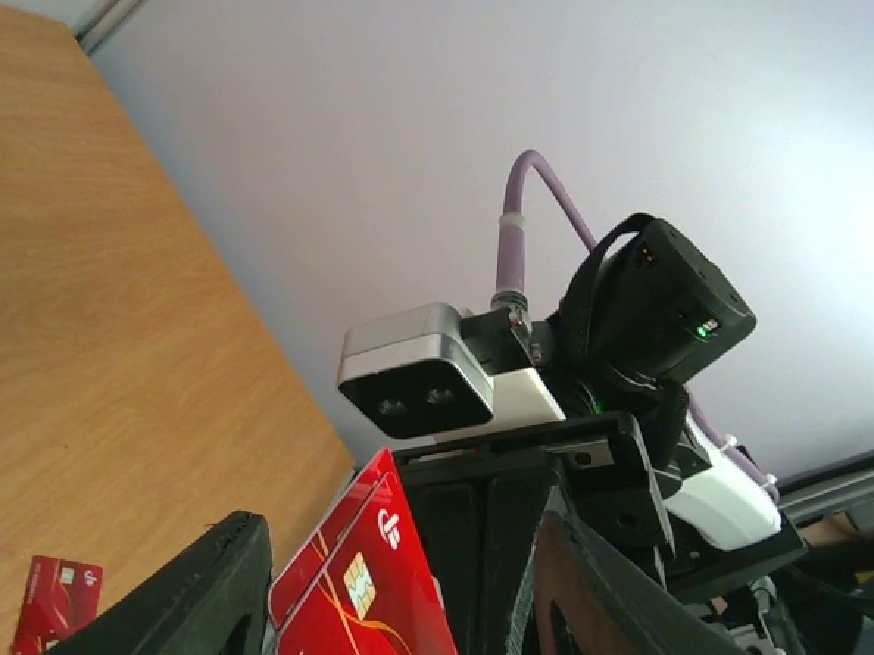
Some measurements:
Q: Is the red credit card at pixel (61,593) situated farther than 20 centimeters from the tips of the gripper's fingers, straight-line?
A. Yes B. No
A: A
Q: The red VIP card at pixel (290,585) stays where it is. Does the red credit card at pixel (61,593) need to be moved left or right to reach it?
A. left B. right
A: B
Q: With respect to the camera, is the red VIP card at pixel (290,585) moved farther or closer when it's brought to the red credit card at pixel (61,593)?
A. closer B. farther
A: B
